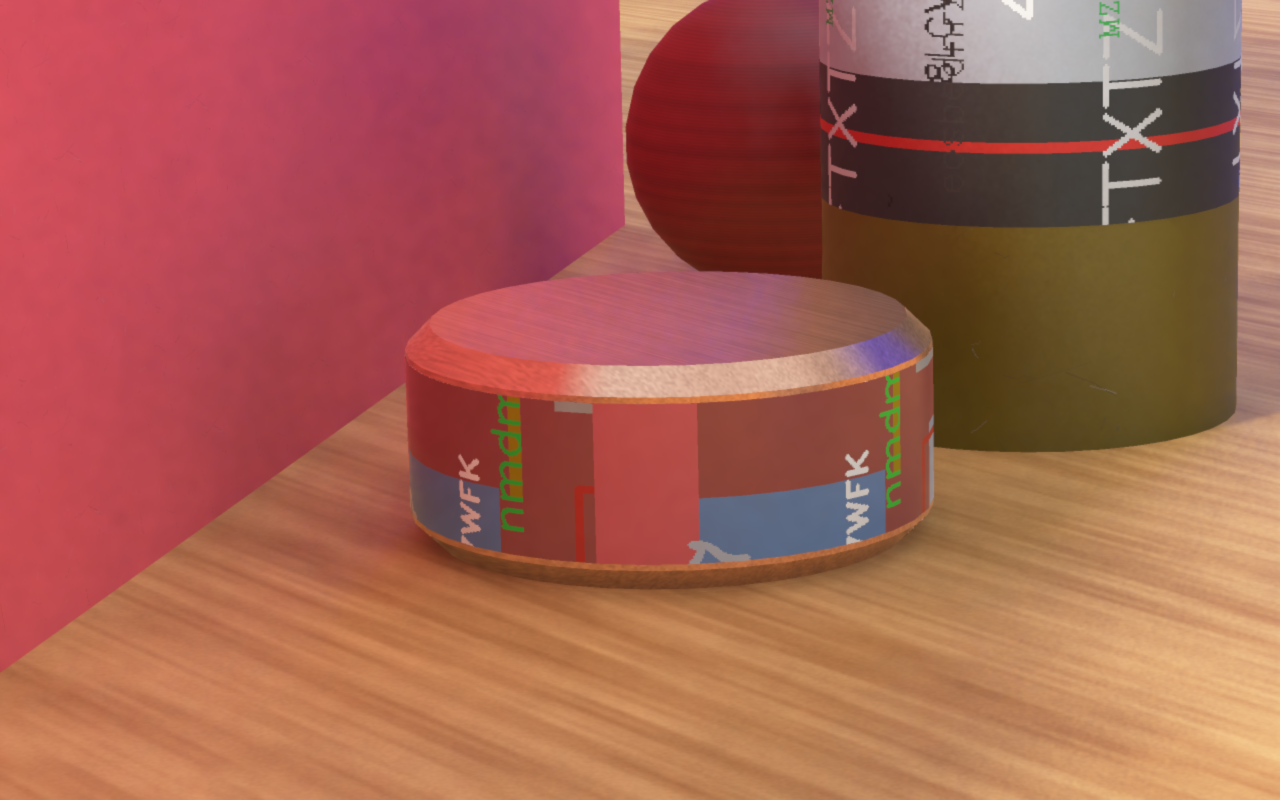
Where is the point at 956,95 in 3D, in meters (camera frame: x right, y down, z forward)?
(0.055, -0.053, 0.631)

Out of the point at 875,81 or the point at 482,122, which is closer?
the point at 875,81

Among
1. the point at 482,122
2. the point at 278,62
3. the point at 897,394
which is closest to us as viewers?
the point at 897,394

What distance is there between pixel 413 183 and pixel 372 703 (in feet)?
0.726

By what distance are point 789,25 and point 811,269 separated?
0.168ft

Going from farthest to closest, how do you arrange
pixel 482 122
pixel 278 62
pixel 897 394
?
pixel 482 122
pixel 278 62
pixel 897 394

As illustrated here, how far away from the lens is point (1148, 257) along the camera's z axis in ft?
2.093

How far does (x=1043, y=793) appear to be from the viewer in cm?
46.3

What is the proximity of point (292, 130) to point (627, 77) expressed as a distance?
502 mm

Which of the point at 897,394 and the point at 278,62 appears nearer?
the point at 897,394

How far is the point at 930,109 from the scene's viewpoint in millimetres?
634

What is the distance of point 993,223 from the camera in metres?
0.634

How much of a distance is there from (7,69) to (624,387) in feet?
0.338

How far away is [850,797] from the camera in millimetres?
463

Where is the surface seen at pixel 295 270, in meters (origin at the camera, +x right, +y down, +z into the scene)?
(-0.061, -0.023, 0.645)

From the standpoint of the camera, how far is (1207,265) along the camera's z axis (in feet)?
2.126

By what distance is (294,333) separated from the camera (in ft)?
2.117

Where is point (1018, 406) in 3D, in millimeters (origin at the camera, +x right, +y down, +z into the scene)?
(66, 1, 640)

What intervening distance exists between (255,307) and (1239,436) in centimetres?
17.5

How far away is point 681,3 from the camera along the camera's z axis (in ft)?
4.370

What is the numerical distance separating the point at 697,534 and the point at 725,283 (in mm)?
74

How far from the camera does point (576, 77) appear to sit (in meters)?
0.829
